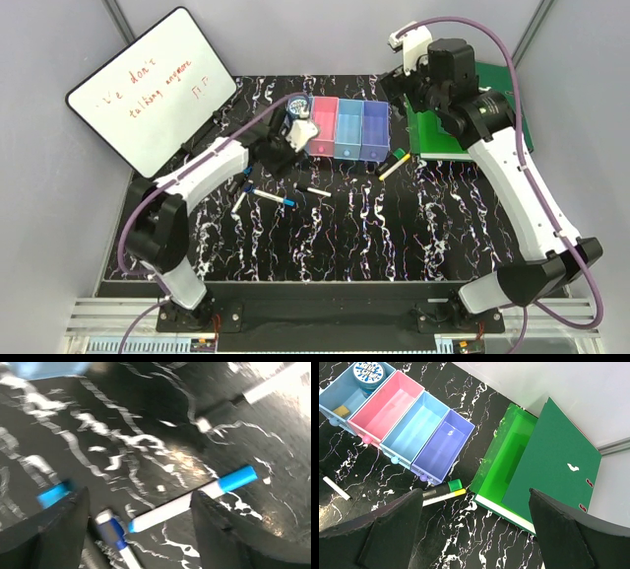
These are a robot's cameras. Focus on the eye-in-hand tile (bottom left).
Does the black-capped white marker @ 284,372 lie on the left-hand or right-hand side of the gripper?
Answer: right
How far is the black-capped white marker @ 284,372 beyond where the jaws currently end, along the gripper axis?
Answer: approximately 102 millimeters
